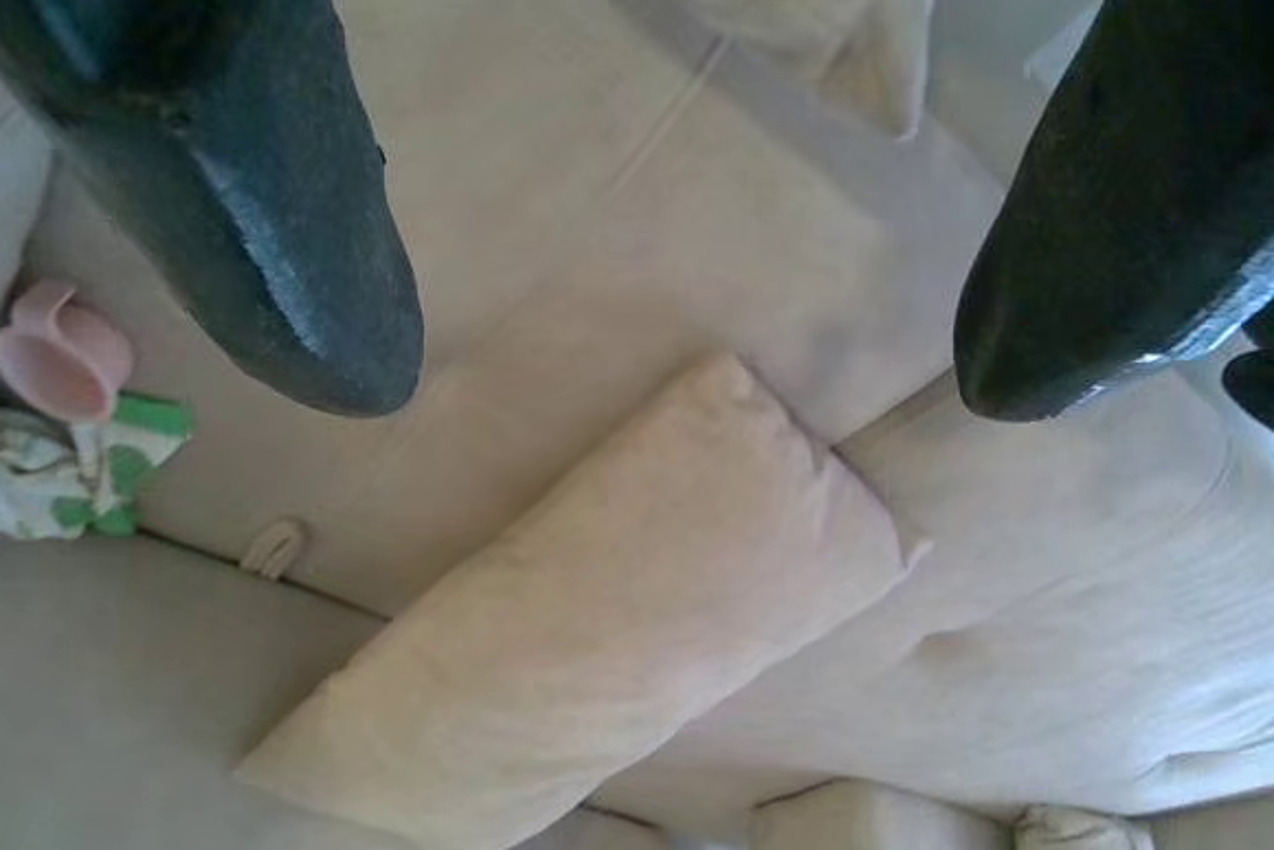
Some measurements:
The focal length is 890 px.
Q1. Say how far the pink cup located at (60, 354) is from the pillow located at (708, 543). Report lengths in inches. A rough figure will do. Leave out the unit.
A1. 18

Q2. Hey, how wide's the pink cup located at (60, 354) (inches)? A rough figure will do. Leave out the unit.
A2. 4

